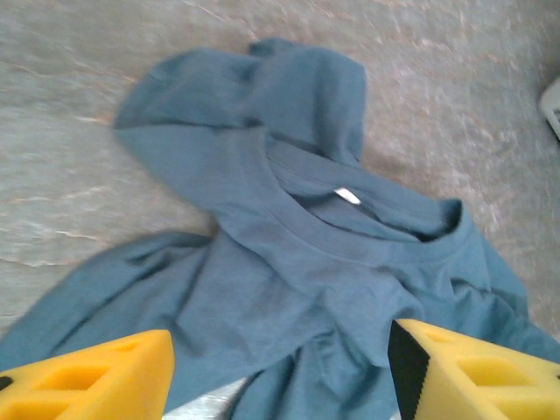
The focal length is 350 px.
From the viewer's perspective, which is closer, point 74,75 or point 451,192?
point 74,75

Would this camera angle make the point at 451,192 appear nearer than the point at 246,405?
No

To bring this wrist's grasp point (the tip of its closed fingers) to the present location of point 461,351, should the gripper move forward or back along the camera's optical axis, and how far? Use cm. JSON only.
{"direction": "back", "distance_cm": 2.1}

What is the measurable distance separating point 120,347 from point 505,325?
31.7 centimetres

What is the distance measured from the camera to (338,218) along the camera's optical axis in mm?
243

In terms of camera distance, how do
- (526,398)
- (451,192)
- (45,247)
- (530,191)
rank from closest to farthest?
(526,398) < (45,247) < (451,192) < (530,191)

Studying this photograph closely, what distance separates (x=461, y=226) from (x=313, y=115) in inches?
5.56

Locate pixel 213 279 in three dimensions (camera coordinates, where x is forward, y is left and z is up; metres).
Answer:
(0.230, 0.042, -0.046)

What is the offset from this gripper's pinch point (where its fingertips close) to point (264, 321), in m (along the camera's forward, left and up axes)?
(0.142, 0.009, -0.041)

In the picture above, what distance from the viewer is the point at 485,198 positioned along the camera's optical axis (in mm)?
354

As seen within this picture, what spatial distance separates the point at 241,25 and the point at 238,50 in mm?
21

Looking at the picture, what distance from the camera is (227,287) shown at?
23.1cm

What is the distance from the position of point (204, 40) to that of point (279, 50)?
0.059m

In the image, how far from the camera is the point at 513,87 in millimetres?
376

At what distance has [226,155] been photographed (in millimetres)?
228

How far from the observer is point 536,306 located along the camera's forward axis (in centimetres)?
37.1

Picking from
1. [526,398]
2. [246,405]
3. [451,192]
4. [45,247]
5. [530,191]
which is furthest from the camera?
[530,191]

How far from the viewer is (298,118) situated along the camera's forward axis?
9.60 inches

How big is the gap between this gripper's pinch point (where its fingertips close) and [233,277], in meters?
0.144

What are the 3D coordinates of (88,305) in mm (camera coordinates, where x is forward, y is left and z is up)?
(230, 126, -64)

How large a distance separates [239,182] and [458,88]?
267 millimetres

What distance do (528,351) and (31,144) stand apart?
0.403 meters

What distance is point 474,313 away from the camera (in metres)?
0.293

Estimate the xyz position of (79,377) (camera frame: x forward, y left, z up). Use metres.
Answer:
(0.073, 0.042, -0.036)

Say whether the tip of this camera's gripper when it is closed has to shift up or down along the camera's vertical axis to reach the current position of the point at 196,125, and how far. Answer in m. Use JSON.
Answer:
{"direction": "up", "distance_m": 0.093}

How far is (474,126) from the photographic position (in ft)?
1.161

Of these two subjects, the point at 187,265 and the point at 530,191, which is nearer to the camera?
the point at 187,265
